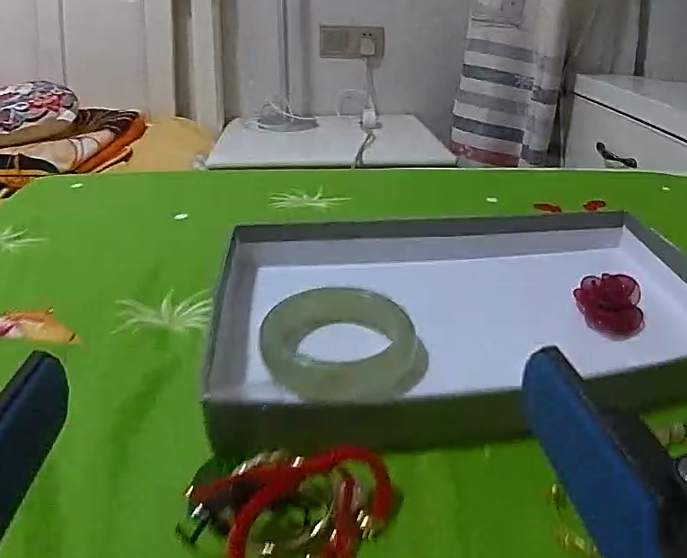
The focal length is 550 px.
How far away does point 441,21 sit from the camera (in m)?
1.377

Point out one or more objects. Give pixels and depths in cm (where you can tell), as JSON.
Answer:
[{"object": "grey tray", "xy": [478, 416], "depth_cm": 22.5}, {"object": "red rose brooch", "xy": [610, 302], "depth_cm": 29.5}, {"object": "jade bangle", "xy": [343, 343]}]

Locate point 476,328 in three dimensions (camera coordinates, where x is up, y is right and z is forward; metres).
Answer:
(-0.029, 0.075, 0.309)

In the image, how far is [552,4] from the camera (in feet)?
2.869

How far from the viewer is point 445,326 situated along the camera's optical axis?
1.023ft

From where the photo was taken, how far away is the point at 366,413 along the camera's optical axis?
0.216m

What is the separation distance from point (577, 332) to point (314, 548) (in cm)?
19.9

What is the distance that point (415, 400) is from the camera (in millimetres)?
215

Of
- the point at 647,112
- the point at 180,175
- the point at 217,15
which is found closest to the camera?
the point at 180,175

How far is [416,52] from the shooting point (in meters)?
1.415

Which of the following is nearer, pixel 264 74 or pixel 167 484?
pixel 167 484

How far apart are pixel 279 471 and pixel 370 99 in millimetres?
1376

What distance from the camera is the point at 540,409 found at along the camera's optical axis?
11.0cm

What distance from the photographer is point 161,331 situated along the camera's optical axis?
301 millimetres

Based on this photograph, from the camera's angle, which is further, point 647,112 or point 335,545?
point 647,112

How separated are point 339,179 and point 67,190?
271 mm

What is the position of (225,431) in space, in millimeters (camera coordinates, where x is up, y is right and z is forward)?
(-63, -46, 216)

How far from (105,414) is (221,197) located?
0.285 m
